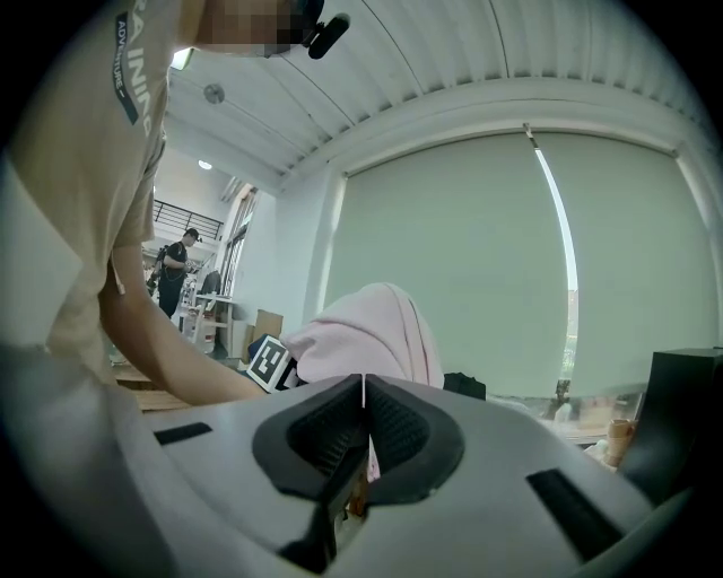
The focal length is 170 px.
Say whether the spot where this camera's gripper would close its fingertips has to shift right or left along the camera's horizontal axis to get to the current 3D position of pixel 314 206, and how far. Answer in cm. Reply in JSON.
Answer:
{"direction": "left", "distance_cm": 48.5}

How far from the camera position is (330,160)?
1626 millimetres

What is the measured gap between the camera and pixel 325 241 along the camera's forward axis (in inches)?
61.55

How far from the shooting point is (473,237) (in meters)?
0.935

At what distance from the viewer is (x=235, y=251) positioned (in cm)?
438.3

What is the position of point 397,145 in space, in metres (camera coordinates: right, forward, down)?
(0.310, 1.272, -1.318)

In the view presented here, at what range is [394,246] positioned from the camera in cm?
124.7

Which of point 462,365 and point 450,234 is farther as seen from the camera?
point 450,234

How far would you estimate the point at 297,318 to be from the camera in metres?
1.422

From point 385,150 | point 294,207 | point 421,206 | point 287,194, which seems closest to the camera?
point 421,206

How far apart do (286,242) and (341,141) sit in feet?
4.083

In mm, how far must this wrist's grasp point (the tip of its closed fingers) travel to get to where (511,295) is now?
1064

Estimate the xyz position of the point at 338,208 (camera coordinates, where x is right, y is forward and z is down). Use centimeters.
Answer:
(-25.6, 166.5, -84.1)

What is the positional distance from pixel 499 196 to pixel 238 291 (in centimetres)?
359.3

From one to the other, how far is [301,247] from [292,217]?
0.565 meters

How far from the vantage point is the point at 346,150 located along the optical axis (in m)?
1.489

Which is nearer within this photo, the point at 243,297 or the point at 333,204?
the point at 333,204

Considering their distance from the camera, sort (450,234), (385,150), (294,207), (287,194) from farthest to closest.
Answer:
(287,194) → (294,207) → (385,150) → (450,234)

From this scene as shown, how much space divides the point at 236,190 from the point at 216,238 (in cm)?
212.4

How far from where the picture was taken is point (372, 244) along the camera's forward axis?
136.9cm

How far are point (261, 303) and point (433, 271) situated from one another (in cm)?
194.8

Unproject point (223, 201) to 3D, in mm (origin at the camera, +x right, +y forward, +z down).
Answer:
(-5846, 5502, -3680)

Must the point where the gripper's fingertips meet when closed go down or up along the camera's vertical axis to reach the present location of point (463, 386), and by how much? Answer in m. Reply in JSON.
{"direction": "down", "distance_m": 0.450}

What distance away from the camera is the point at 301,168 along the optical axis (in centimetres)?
183.2

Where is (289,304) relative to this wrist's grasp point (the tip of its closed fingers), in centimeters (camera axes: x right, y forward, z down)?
(-68.4, 143.1, 8.8)

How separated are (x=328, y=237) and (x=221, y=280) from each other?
5.321 meters

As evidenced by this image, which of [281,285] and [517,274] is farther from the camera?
[281,285]
